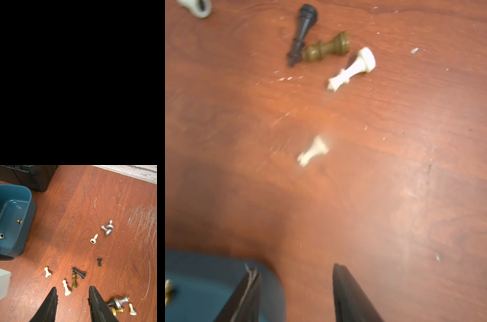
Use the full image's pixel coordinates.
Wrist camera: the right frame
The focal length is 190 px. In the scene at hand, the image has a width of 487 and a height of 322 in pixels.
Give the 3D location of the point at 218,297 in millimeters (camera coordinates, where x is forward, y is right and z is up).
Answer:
(179, -114, -136)

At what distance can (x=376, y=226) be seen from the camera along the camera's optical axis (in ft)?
0.600

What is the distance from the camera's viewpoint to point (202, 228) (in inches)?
7.28

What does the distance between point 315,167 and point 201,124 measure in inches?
5.23

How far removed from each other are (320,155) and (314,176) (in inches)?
0.80

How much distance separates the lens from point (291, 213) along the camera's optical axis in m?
0.184

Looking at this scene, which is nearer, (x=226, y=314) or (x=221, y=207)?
(x=226, y=314)

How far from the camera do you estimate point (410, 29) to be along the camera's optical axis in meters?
0.181

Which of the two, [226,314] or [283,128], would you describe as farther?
[283,128]

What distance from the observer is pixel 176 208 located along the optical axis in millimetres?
185

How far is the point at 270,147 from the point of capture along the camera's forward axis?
18.4 centimetres

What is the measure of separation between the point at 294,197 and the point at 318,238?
0.146 ft

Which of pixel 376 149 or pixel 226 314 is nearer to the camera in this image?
pixel 226 314

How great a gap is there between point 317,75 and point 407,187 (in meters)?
0.130

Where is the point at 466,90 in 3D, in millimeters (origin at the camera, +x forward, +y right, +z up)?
(181, 119, 57)

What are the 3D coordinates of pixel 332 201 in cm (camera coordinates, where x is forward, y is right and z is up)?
(18.4, 0.5, -3.8)

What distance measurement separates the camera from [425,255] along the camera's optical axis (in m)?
0.183

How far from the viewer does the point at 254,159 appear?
0.606 ft

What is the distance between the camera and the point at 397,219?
0.183 meters

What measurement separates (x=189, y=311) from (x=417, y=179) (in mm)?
268

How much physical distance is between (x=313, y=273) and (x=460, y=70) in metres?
0.219
